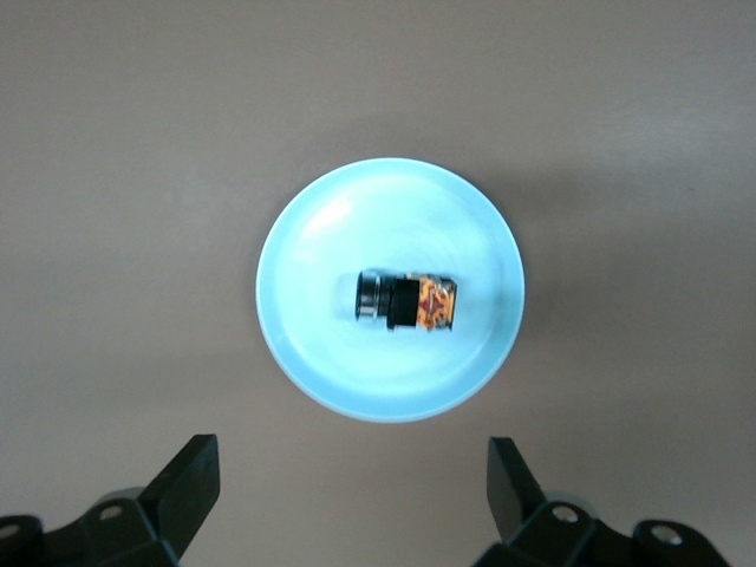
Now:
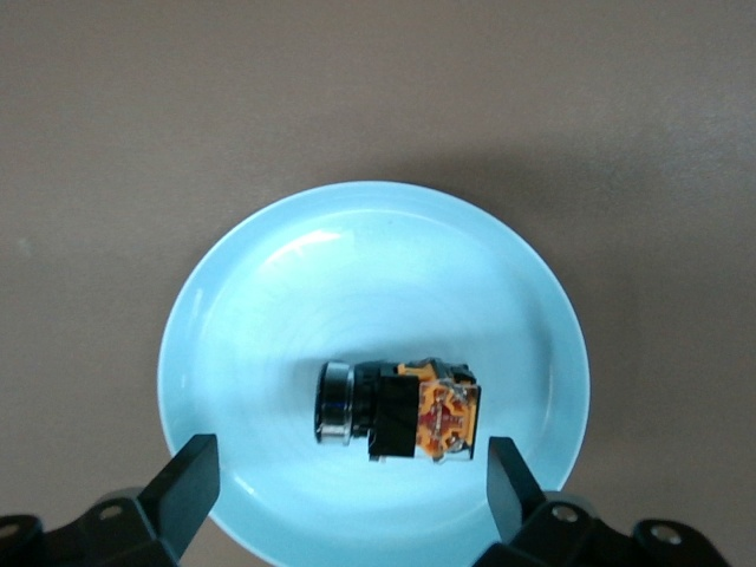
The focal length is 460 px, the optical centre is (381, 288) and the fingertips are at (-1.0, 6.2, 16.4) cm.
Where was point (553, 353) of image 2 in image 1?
[503, 271]
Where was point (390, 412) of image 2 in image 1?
[401, 300]
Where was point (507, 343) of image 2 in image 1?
[476, 264]
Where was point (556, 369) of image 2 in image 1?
[505, 280]
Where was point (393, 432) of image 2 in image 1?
[403, 312]
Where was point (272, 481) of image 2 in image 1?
[325, 347]
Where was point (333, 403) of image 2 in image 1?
[367, 295]
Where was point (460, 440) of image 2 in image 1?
[444, 318]
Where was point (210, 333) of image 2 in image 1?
[288, 254]
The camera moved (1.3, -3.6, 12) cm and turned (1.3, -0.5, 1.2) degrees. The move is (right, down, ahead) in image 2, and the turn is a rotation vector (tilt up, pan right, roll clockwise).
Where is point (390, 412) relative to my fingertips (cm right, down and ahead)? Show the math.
Match in image 1: (401, 300)
Lens distortion: small
Without the rotation = (401, 300) rotated by (-1.3, 0.5, -1.2) degrees = (405, 310)
Parallax in y = 310 - 412 = -102 px
Pixels from centre = 310 - 288 = 22 px
Depth = (focal length * move down - pixels from centre * move ahead) / parallax = (460 * (-3.6) - 22 * 12) / (-102) = (-1656 - 264) / (-102) = -1920 / (-102) = 18.8 cm
Right of the camera = (x - centre x) * depth / focal length = (390 - 381) * 18.8 / 460 = 0.4 cm
Down from the camera = (y - centre y) * depth / focal length = (412 - 288) * 18.8 / 460 = 5.1 cm
Offset = (right, down, depth) - fingertips = (0.4, 5.1, 18.8) - (-1.0, 6.2, 16.4) = (1.4, -1.1, 2.4) cm
Between the fingers? no
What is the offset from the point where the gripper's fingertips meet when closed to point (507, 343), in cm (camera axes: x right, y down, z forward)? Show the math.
Match in image 1: (476, 264)
Lens distortion: small
Without the rotation = (476, 264) rotated by (-1.3, 0.5, -1.2) degrees = (480, 272)
Parallax in y = 272 - 343 = -71 px
Pixels from centre = 272 - 288 = -16 px
Depth = (focal length * move down - pixels from centre * move ahead) / parallax = (460 * (-3.6) - (-16) * 12) / (-71) = (-1656 - (-192)) / (-71) = -1464 / (-71) = 20.6 cm
Right of the camera = (x - centre x) * depth / focal length = (507 - 381) * 20.6 / 460 = 5.6 cm
Down from the camera = (y - centre y) * depth / focal length = (343 - 288) * 20.6 / 460 = 2.5 cm
Offset = (right, down, depth) - fingertips = (5.6, 2.5, 20.6) - (-1.0, 6.2, 16.4) = (6.6, -3.7, 4.2) cm
Between the fingers? no
